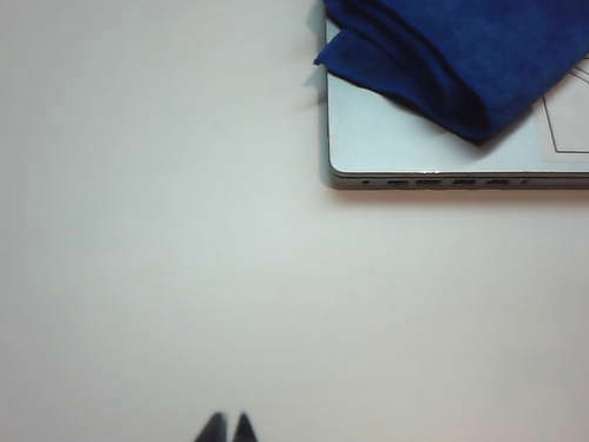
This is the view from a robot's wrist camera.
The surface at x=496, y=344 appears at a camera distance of 301 mm.
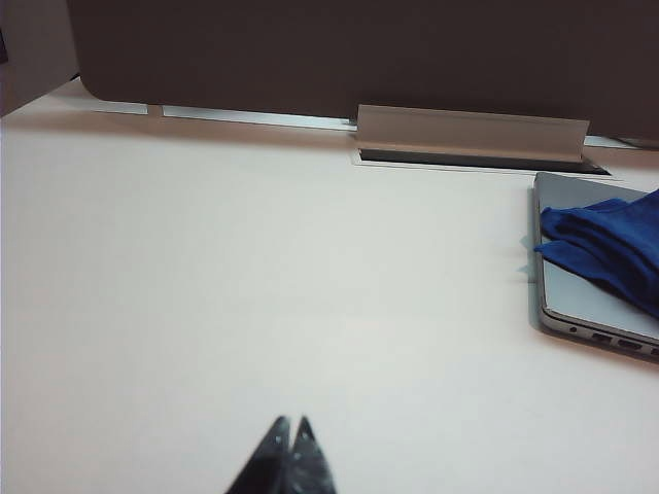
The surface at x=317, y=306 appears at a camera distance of 365 mm.
